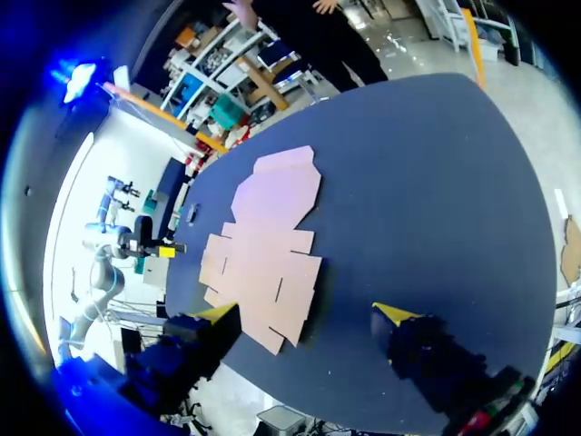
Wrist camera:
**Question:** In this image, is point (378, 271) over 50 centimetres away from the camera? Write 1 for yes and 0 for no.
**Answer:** 0

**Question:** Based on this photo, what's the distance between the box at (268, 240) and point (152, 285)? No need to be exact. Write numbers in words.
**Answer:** Two hundred eighty-four centimetres.

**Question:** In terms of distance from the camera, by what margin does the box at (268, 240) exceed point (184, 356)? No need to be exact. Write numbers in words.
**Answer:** Thirty-two centimetres.

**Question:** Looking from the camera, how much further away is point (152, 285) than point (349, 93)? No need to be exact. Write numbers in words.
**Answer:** One hundred sixty-eight centimetres.

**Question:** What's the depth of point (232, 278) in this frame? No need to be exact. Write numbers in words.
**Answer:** Forty centimetres.

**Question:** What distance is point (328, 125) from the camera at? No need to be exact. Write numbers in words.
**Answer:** Thirty-eight centimetres.

